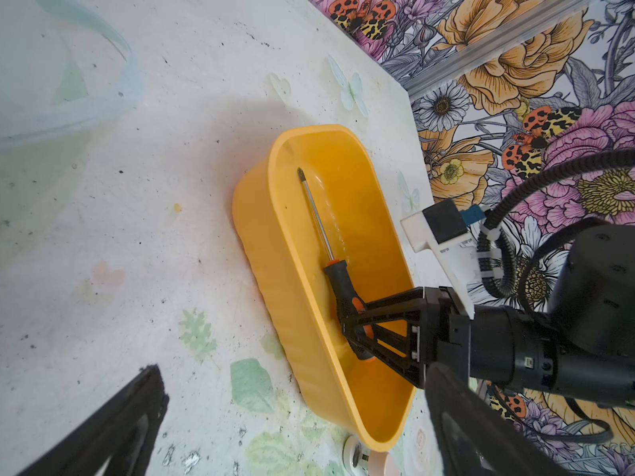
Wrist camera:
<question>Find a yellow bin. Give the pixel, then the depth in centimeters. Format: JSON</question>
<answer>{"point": [254, 235], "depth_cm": 19.9}</answer>
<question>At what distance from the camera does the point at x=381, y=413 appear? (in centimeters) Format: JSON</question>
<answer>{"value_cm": 25.9}</answer>
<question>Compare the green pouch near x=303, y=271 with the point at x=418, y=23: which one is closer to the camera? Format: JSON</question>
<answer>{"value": null}</answer>
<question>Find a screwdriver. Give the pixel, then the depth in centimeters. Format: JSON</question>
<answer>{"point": [320, 222], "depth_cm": 30.8}</answer>
